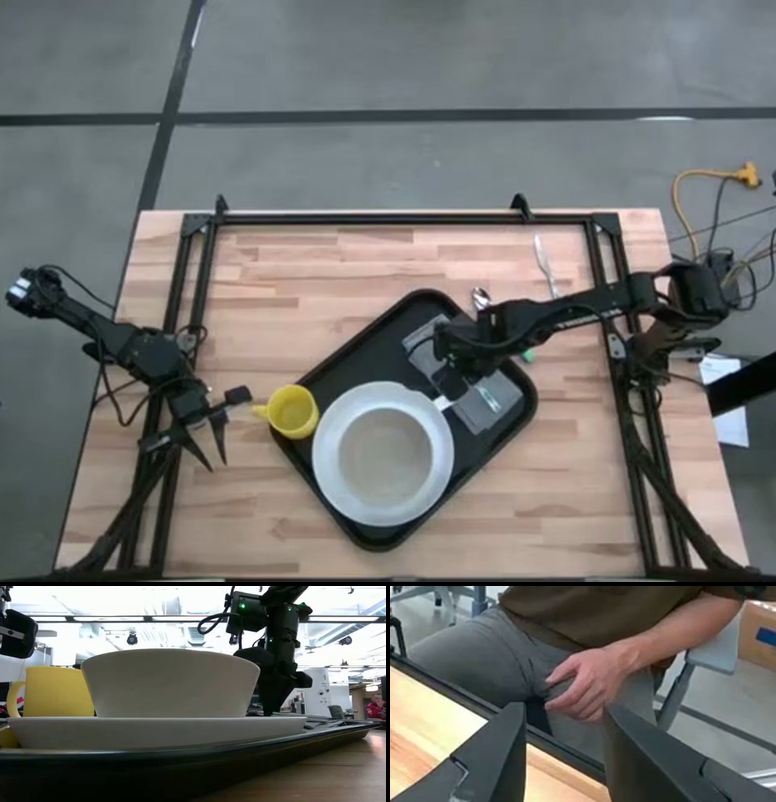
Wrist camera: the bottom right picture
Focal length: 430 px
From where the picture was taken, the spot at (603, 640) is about 64cm away.
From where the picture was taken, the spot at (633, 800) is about 9cm away.
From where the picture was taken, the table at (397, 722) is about 32cm away.
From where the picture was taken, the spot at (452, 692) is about 38cm away.
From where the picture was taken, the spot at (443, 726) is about 34cm away.
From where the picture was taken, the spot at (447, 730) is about 33cm away.
